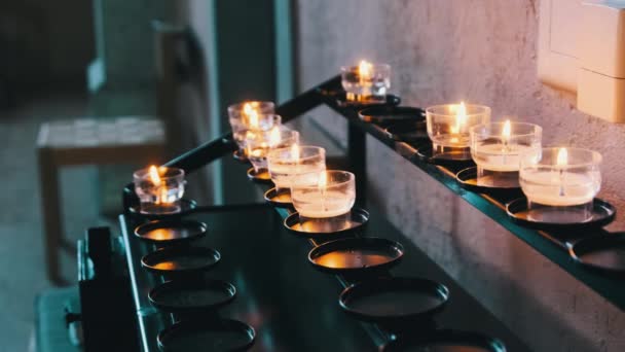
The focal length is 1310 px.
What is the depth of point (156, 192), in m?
1.265
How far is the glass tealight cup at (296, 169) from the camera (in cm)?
118.2
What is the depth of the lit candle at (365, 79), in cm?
129.5
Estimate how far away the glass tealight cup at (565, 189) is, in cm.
92.0
